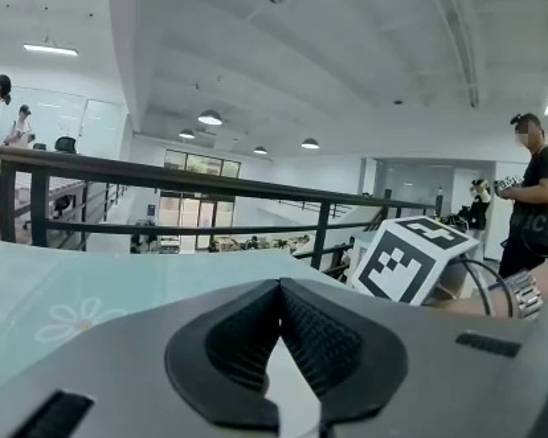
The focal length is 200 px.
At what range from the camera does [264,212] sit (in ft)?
22.685

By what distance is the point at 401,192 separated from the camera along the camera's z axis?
528.9cm

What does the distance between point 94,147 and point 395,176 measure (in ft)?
25.115

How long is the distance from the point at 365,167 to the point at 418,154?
1.660 m

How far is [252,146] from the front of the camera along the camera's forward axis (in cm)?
631.1

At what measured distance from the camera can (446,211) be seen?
4563 mm

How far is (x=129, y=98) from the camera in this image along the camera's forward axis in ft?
8.445

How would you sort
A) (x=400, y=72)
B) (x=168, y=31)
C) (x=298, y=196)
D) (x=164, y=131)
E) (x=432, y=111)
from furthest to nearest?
(x=164, y=131) → (x=432, y=111) → (x=400, y=72) → (x=168, y=31) → (x=298, y=196)

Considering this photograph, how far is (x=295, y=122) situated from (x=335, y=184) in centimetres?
238.8

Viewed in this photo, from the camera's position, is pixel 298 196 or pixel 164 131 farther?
pixel 164 131

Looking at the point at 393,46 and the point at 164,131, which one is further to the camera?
the point at 164,131

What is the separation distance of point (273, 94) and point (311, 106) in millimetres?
1142

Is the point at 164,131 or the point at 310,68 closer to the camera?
the point at 310,68

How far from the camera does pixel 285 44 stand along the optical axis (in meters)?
2.665

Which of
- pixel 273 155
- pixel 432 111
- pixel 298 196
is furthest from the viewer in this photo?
pixel 273 155

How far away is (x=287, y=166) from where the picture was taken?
6438 mm

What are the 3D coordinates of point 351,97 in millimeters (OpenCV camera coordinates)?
(1949, -2988, 4187)

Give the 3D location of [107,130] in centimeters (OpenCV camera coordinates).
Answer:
(-350.0, -171.3, 320.1)

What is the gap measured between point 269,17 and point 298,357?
3.640 metres

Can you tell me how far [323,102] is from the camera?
4650mm

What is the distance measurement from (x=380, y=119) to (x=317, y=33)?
3.188 m

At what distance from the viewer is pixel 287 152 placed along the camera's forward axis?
6271 mm

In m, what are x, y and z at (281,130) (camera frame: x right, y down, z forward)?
(0.236, -2.923, 6.152)
